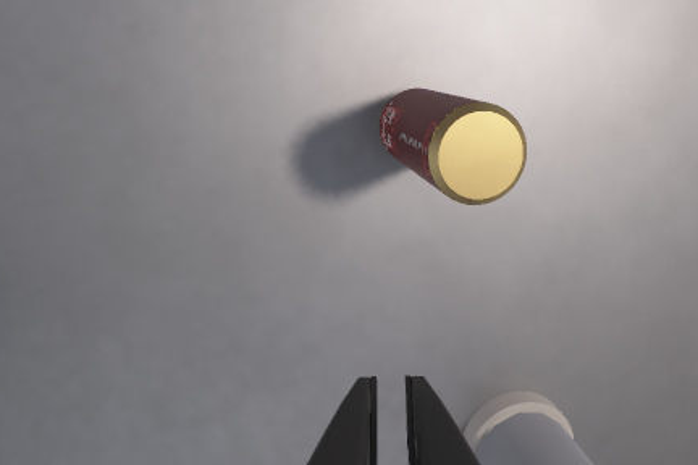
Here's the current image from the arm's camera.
**Question:** Work out how far the gripper fingertips are from the can.
**Answer:** 8.4 inches

**Question:** Determine which is closer to the fingertips between the spot at pixel <622, 65> and the spot at pixel <97, 73>.
**Answer:** the spot at pixel <97, 73>

**Question:** how much left or right till im lined up with the spot at pixel <121, 16>
**Answer:** left: 6.3 inches

**Question:** In the direction the gripper is pointing, how far off is the spot at pixel <121, 16>?
**Answer:** 12.5 inches

